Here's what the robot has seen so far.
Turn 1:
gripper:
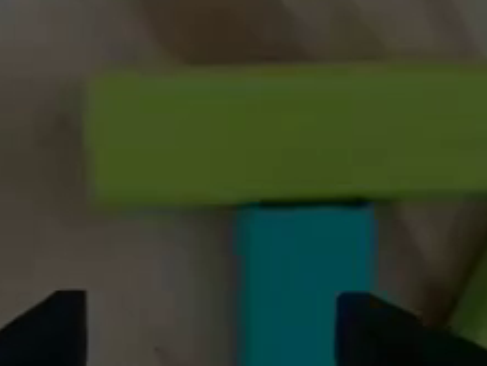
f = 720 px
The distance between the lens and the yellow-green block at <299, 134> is 129 millimeters.
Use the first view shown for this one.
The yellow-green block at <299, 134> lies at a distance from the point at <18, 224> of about 59 millimeters.
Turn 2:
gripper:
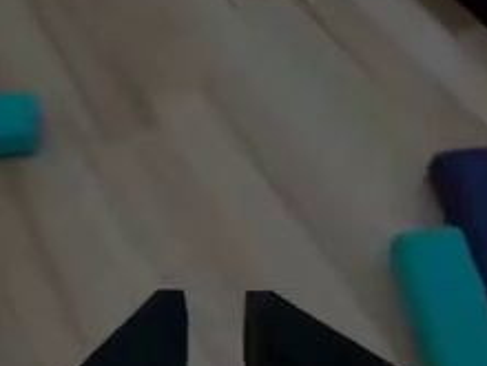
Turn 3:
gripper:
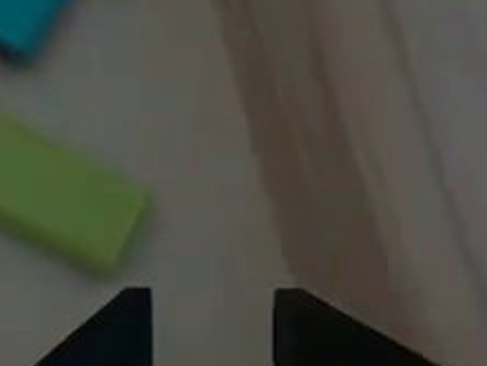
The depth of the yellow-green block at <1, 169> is 171 millimeters.
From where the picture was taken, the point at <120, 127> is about 194 millimeters away.
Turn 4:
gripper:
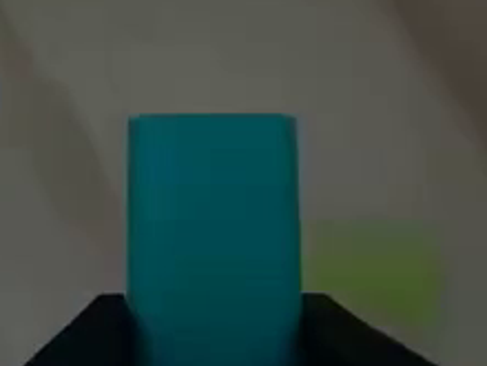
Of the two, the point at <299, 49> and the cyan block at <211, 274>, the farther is the point at <299, 49>.
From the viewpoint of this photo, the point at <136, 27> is 252 millimeters away.
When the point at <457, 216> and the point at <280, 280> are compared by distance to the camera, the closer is the point at <280, 280>.
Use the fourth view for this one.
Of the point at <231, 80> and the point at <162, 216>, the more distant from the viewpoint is the point at <231, 80>.
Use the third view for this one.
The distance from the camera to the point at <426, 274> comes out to 199 millimeters.
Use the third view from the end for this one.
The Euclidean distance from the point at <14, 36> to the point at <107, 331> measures 156 millimeters.
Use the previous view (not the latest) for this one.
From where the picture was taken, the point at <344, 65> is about 211 millimeters away.
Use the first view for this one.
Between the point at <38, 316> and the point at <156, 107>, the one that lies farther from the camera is the point at <156, 107>.
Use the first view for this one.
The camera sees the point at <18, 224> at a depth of 141 millimeters.
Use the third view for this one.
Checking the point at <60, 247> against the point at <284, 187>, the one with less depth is the point at <60, 247>.
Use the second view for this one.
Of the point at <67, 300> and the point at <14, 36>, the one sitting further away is the point at <14, 36>.
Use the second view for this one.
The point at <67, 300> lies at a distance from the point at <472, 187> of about 150 millimeters.
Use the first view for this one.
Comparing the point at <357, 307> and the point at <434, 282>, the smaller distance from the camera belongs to the point at <357, 307>.
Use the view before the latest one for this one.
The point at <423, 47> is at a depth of 217 millimeters.
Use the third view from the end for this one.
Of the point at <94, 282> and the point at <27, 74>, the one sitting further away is the point at <27, 74>.
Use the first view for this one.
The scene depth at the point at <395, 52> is 143 millimeters.
